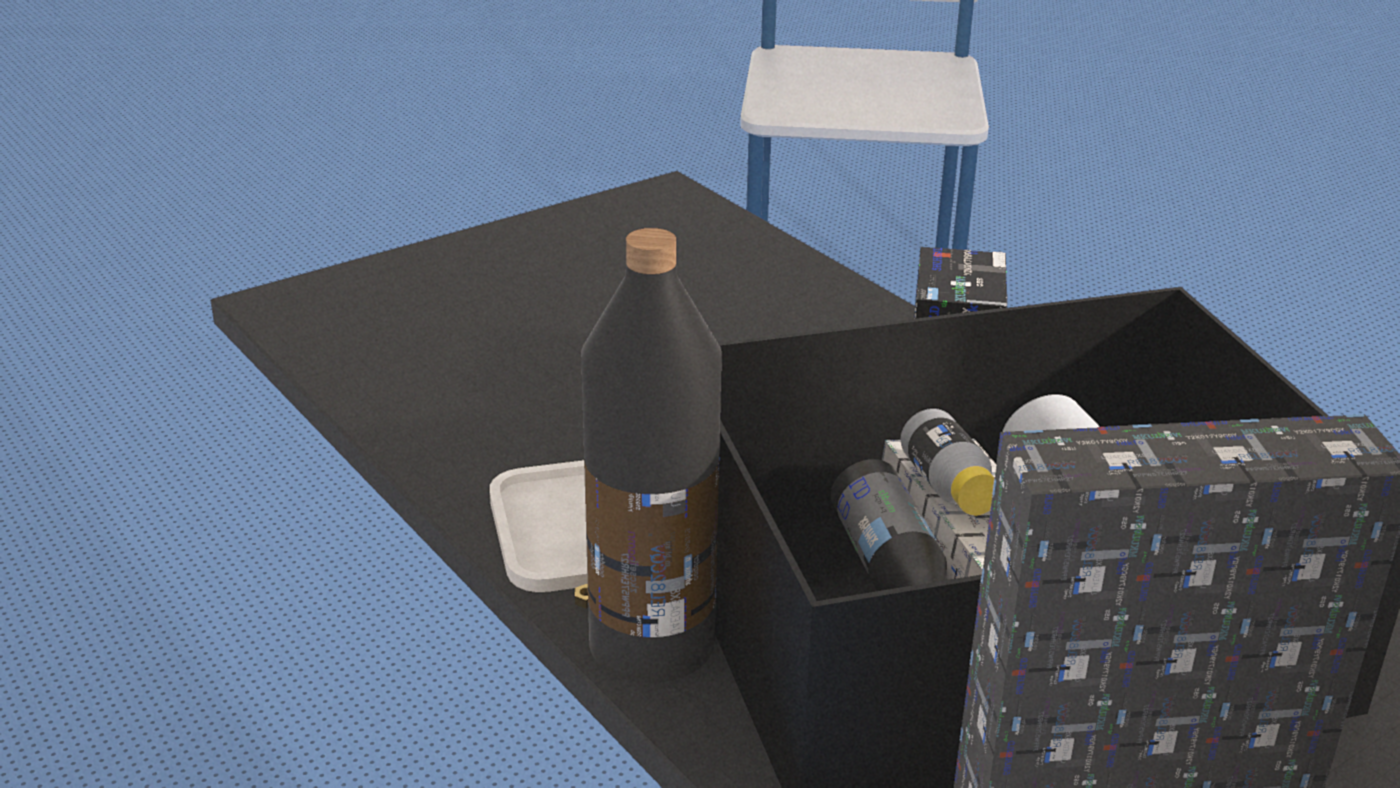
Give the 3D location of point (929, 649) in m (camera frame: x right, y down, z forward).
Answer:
(0.133, 0.148, 0.929)

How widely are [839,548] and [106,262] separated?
254.4 centimetres

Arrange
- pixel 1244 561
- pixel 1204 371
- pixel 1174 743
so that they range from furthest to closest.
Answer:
pixel 1204 371, pixel 1174 743, pixel 1244 561

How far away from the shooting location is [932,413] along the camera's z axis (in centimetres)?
112.3

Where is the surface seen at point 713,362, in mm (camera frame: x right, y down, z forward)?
(8, -19, 987)

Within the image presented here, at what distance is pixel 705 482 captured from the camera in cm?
102.1

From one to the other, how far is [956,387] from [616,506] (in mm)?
326

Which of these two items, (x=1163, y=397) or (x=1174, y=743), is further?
(x=1163, y=397)

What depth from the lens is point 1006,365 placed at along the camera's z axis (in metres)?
1.217

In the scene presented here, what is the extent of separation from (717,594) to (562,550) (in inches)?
6.06

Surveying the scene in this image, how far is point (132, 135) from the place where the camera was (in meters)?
3.930

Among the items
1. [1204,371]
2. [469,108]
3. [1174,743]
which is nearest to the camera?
[1174,743]

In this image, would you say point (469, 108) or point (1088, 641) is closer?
point (1088, 641)

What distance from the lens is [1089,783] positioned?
2.858ft

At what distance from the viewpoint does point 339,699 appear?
7.244 ft

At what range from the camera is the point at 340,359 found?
4.767 feet

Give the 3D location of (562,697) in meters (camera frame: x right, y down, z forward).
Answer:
(-0.190, 0.420, 2.218)

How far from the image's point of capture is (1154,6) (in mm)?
4928

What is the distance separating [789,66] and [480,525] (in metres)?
2.005

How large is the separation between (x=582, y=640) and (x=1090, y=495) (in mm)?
461

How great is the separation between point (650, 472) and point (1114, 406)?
17.73 inches

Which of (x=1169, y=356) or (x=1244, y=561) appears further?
(x=1169, y=356)

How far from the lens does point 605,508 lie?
3.358 feet
